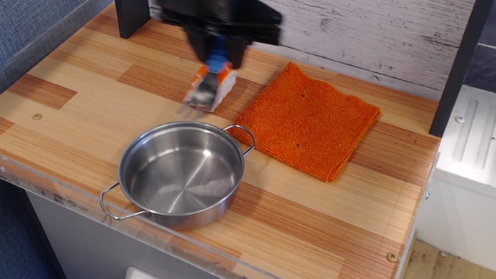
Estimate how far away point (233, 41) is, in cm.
42.0
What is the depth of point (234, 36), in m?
0.415
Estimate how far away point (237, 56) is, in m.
0.440
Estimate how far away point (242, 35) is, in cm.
41.4
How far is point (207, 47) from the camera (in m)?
0.458
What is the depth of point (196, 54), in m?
0.455
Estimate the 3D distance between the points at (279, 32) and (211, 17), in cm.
5.5
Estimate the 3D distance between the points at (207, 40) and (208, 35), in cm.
0.4
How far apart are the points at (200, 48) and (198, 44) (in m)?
0.005
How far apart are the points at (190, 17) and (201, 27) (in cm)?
1.2
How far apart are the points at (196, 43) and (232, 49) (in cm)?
3.1
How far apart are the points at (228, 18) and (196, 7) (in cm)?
2.6
